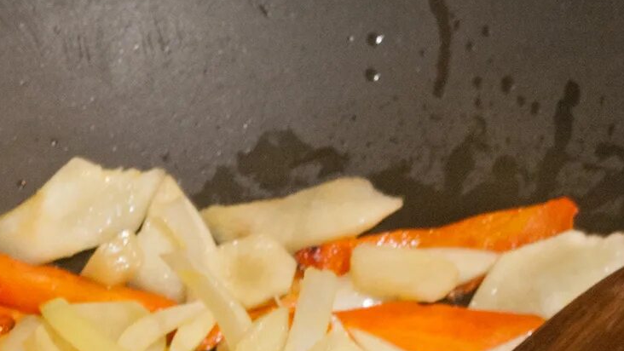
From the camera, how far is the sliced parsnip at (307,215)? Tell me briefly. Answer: The camera is separated from the sliced parsnip at (307,215) by 0.605m.
